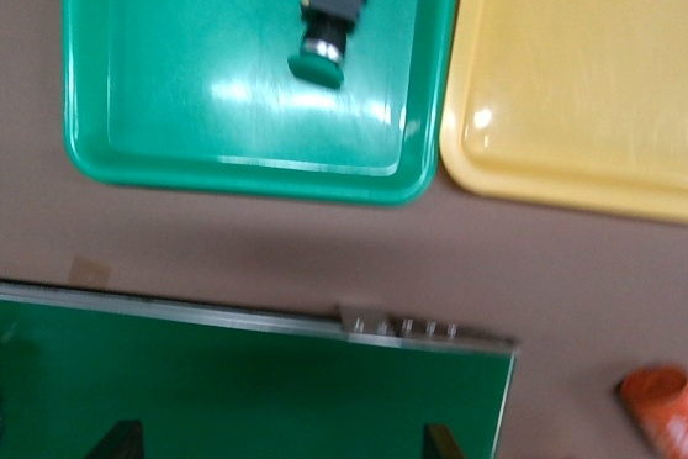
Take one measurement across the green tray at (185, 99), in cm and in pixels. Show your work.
Actual size ≈ 25.1 cm
Opposite edges: (64, 83), (444, 83)
Size in the image = 444 - 64 = 380 px
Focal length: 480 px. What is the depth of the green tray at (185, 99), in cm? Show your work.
Depth = focal length · actual size / size in the image = 480 · 25.1 / 380 = 31.7 cm
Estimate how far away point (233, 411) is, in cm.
30.5
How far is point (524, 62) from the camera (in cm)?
33.1
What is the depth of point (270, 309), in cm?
36.4
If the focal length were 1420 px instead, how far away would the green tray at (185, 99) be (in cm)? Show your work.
Depth = focal length · actual size / size in the image = 1420 · 25.1 / 380 = 93.8 cm
